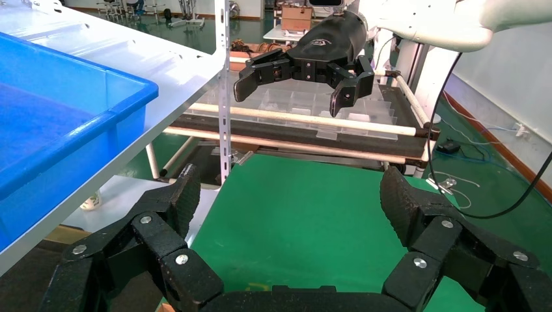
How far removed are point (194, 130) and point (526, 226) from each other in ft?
6.35

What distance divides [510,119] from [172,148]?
2576mm

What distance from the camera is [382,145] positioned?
963 millimetres

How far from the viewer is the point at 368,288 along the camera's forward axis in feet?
1.64

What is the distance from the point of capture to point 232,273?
0.51 metres

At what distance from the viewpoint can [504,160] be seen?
87.35 inches

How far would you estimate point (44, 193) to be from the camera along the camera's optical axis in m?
0.24

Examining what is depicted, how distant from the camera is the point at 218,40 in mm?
597

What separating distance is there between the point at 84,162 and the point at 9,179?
0.09 metres

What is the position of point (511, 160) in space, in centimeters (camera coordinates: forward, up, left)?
(215.2, -0.5, -180.0)

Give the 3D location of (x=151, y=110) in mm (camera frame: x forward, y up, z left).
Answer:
(439, 77, 195)

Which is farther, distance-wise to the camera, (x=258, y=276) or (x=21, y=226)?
(x=258, y=276)

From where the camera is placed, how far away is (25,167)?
0.21 meters

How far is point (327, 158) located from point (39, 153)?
892 millimetres

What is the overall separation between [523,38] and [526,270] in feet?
9.82

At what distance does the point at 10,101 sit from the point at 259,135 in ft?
2.31

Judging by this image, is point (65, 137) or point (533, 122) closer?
point (65, 137)

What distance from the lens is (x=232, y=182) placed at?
2.386ft

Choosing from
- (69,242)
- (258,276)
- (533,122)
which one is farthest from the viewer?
(533,122)

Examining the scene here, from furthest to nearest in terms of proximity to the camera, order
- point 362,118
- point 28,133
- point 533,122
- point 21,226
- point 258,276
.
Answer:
point 533,122 → point 362,118 → point 258,276 → point 28,133 → point 21,226

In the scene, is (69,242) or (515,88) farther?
(515,88)

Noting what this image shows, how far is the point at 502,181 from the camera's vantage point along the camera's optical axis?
1.99m

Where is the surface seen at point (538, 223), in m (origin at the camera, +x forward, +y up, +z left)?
(1.676, -0.385, -1.562)
